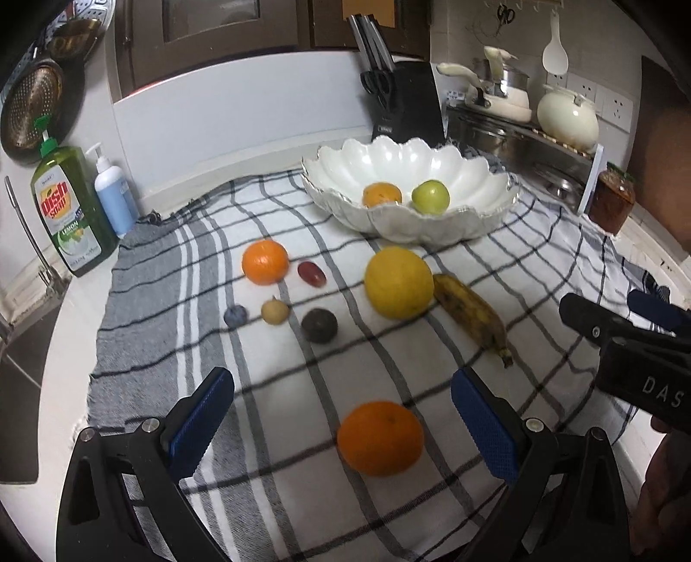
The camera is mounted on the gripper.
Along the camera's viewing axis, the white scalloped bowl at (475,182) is 35.0 centimeters out.
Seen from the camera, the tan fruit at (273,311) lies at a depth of 21.1 centimeters.
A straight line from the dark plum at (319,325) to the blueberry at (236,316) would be 7.5 centimeters long.
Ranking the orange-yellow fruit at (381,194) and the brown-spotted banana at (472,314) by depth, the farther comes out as the orange-yellow fruit.
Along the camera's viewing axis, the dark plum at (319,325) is 19.6 centimeters out.
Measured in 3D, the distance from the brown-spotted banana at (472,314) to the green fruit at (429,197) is 14.8 centimeters.
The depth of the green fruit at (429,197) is 27.2 centimeters.
